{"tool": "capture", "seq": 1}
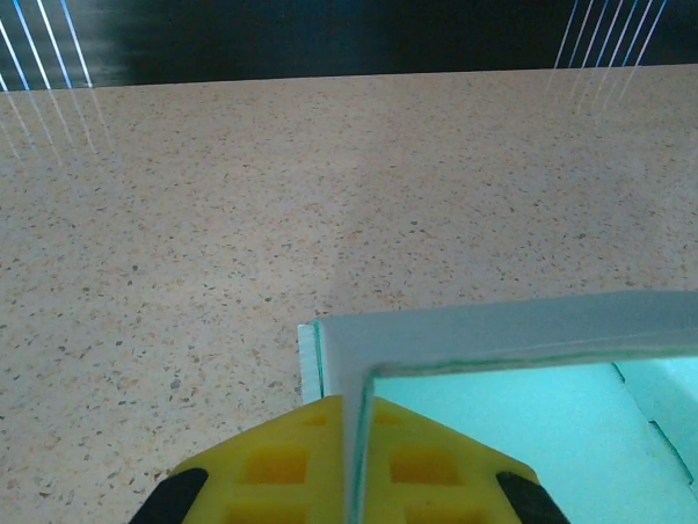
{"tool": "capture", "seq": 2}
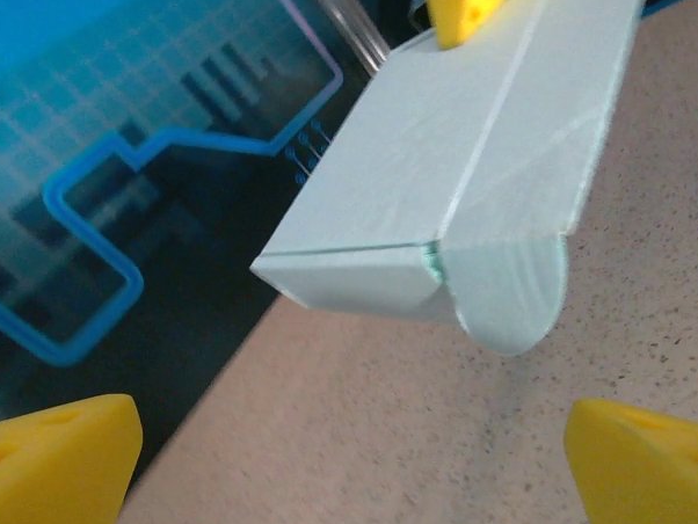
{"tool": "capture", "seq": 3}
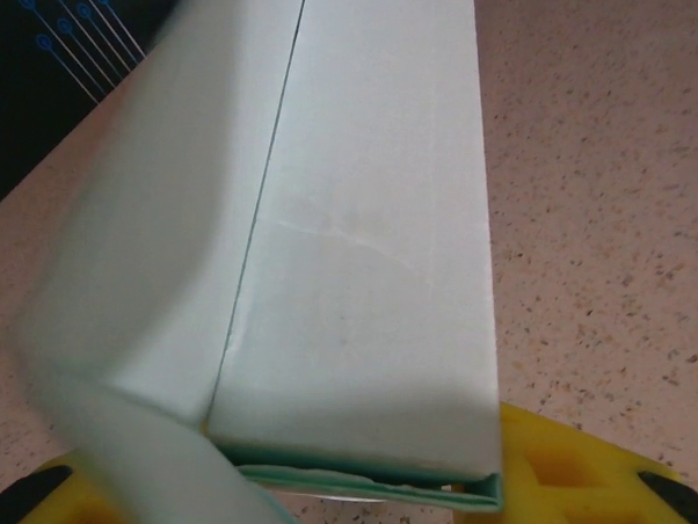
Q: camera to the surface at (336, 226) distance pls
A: 8.0cm
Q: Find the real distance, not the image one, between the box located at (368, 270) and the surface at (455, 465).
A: 3.2cm
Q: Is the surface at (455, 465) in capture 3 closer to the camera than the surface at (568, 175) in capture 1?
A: Yes
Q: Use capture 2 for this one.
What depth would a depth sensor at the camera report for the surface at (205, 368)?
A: 55.8cm
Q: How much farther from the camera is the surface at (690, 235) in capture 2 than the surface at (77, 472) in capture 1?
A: 9.8cm
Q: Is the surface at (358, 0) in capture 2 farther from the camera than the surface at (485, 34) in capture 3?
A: Yes
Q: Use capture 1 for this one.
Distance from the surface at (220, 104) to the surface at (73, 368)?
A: 28.1cm
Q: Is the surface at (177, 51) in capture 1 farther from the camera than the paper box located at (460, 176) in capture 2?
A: Yes
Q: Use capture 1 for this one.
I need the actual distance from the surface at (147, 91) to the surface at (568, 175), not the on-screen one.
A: 38.3cm
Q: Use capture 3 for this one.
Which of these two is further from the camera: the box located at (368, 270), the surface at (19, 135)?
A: The surface at (19, 135)
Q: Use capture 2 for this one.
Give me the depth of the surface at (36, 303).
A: 46.0cm
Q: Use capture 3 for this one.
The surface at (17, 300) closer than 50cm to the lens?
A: Yes
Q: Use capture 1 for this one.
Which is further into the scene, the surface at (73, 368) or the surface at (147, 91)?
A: The surface at (147, 91)
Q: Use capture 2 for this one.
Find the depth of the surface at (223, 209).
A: 60.1cm
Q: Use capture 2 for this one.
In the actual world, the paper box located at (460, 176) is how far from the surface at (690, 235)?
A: 21.2cm
